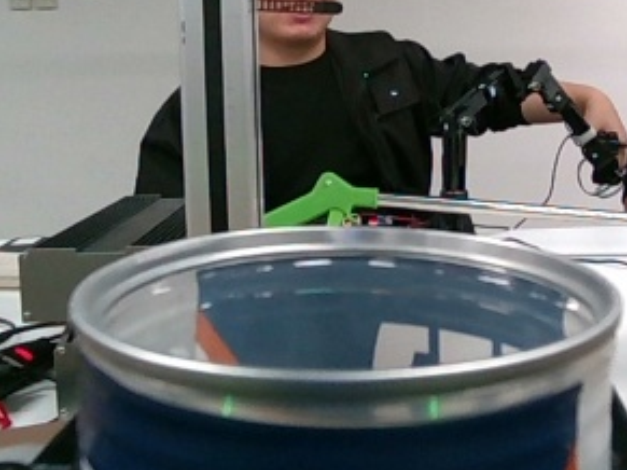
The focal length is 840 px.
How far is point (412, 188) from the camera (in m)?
1.538
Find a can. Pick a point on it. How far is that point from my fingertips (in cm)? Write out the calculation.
Where the fingertips would meet: at (366, 434), depth ≈ 16.4 cm
Can: at (350, 458), depth ≈ 9.1 cm
Forward = object depth - fingertip depth = 9.1 - 16.4 = -7.3 cm
Right of the fingertips ≈ 0.3 cm
Down from the fingertips ≈ -2.5 cm
Distance = sqrt(forward^2 + right^2 + down^2) = sqrt((-7.3)^2 + 0.3^2 + (-2.5)^2) = 7.7 cm
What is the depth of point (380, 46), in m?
1.625
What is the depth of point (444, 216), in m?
1.073
